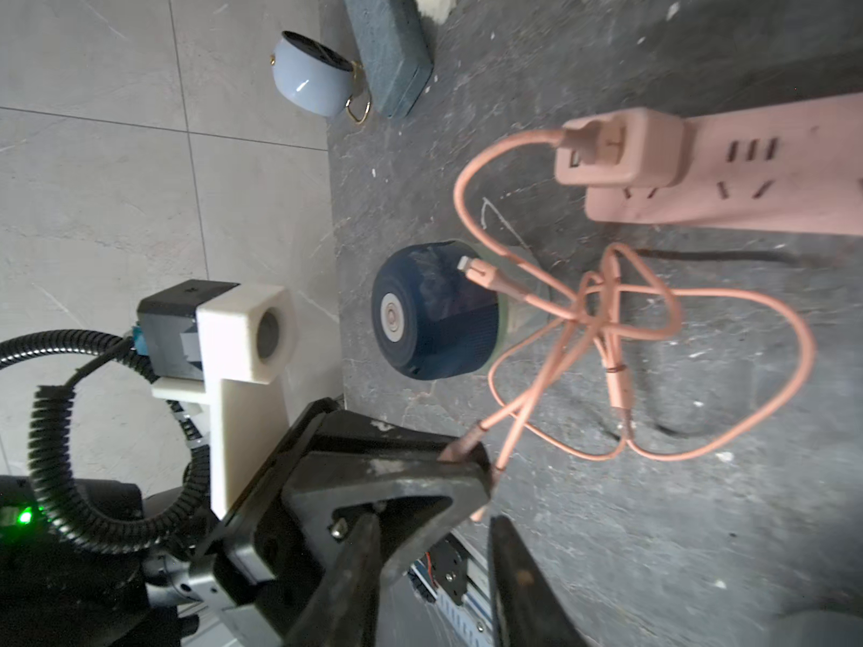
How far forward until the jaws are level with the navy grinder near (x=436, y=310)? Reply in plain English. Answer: The approach-axis offset between the TCP and the navy grinder near (x=436, y=310) is 0.131m.
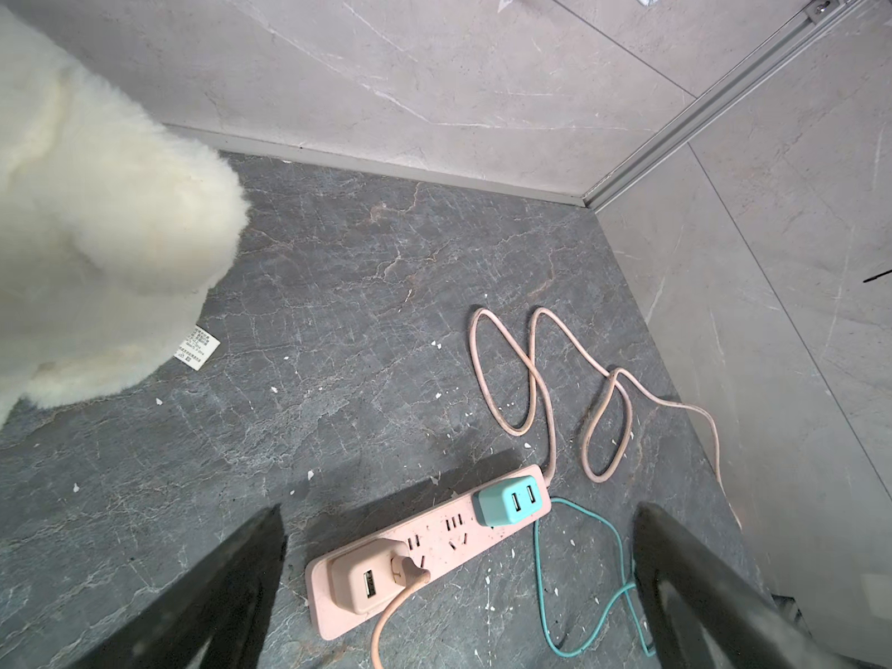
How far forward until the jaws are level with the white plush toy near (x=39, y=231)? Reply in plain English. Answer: The approach-axis offset between the TCP and the white plush toy near (x=39, y=231) is 0.053m.
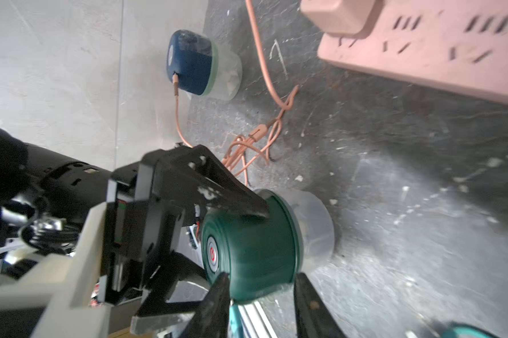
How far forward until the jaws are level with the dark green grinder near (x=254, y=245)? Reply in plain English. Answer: The approach-axis offset between the TCP and the dark green grinder near (x=254, y=245) is 0.038m.
